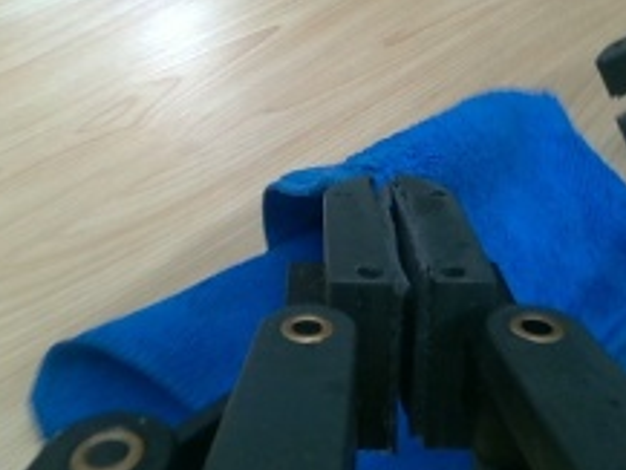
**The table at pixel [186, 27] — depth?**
35.2 cm

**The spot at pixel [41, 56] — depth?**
32.8 cm

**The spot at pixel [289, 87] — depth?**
32.4 cm

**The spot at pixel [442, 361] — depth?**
7.8 cm

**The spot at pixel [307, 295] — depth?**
9.0 cm

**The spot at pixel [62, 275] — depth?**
24.7 cm

